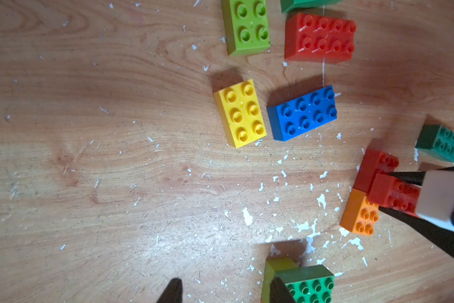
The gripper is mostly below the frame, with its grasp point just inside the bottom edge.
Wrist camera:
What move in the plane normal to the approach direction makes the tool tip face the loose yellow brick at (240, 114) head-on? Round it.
0 in to the right; 2 in up
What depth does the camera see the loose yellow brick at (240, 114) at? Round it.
approximately 7 in
